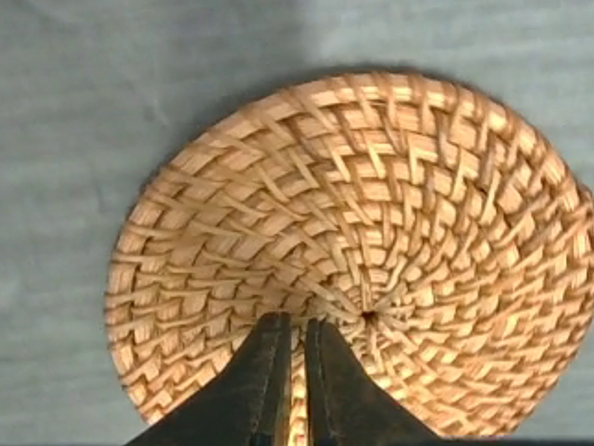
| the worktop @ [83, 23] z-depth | 12.5 cm |
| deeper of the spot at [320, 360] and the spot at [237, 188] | the spot at [237, 188] |
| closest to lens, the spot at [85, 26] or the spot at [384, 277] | the spot at [85, 26] |
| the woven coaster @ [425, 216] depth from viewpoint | 14.3 cm |
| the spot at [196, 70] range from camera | 13.2 cm |
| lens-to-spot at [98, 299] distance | 15.1 cm |
